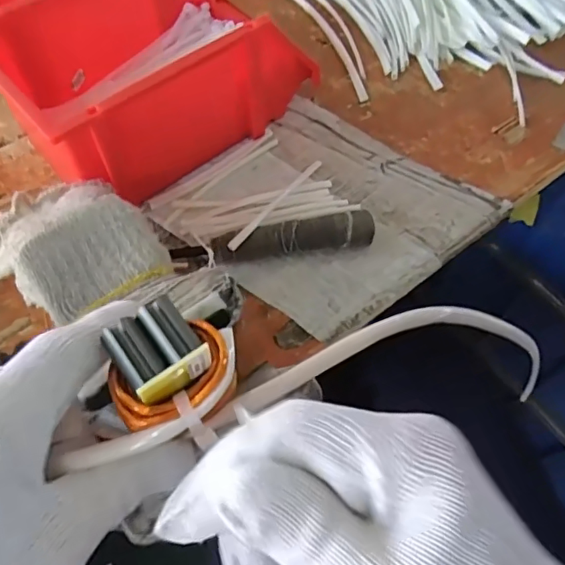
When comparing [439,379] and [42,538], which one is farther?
[439,379]

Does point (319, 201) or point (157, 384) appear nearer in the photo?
point (157, 384)

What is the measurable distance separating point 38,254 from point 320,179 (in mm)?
257

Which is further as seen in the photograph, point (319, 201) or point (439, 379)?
point (439, 379)

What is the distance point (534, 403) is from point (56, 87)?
86.1cm

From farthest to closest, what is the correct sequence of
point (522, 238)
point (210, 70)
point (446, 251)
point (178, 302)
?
point (522, 238)
point (446, 251)
point (210, 70)
point (178, 302)

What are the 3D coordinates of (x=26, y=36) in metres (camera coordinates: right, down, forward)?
(-0.212, -0.204, 0.442)

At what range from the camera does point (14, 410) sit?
0.17 meters

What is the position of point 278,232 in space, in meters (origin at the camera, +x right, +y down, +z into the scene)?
(-0.003, -0.040, 0.420)

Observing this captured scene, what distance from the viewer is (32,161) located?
491 mm

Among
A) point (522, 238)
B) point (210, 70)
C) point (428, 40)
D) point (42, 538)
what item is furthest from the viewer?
point (522, 238)

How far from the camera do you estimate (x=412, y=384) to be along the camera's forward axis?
106.3cm

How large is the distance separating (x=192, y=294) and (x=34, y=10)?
320 mm

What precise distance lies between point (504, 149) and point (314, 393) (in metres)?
0.37

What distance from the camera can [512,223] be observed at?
73.5 cm

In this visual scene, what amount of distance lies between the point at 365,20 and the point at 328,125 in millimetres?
171

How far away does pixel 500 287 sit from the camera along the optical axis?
822 mm

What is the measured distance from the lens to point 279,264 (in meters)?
0.43

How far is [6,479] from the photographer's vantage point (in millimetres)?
169

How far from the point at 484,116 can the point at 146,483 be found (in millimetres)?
475

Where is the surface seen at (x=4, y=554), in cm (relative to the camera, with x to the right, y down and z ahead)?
(-8.7, 8.5, 16.5)

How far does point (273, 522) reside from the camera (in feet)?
0.54

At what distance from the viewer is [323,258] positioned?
43.8cm
